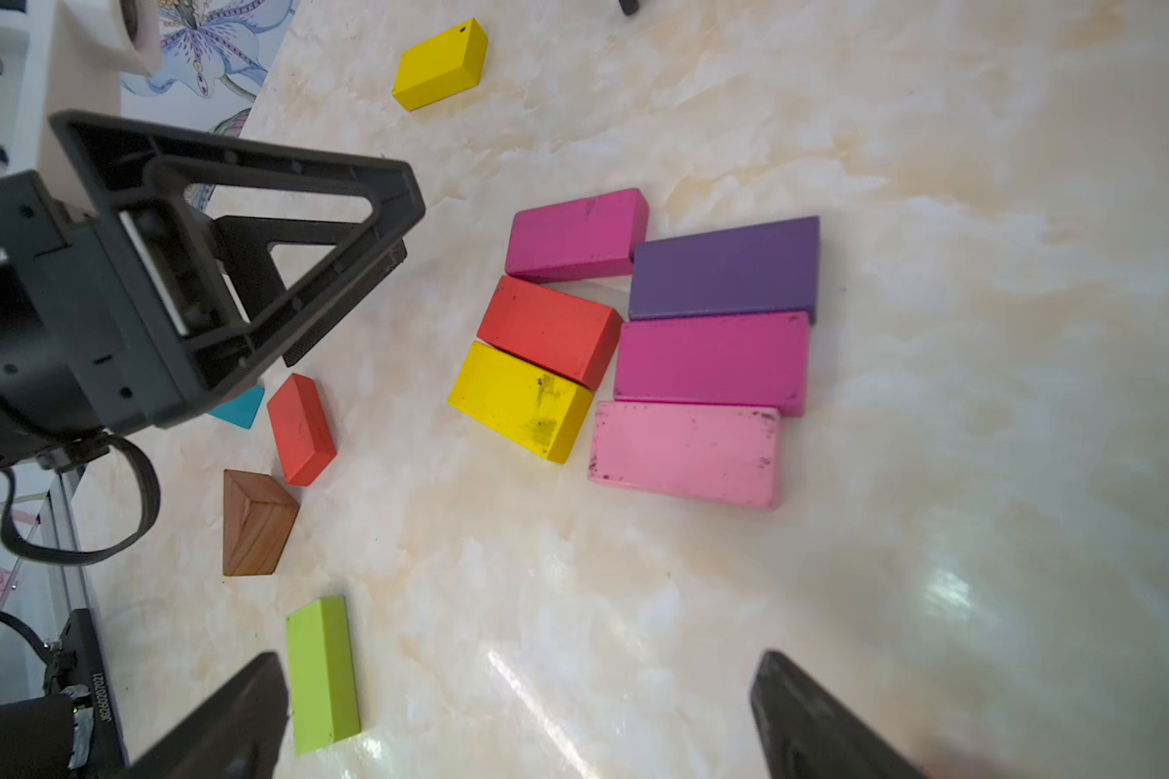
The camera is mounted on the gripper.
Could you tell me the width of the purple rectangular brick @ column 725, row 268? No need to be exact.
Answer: 3 centimetres
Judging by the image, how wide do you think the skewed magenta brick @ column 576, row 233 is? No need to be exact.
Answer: 3 centimetres
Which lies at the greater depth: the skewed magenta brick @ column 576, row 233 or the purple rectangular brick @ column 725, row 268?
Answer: The skewed magenta brick
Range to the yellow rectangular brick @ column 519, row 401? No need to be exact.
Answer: 20 centimetres
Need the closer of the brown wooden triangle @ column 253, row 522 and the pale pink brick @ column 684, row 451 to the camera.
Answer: The pale pink brick
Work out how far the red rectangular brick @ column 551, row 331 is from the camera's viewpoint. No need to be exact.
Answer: 20 centimetres
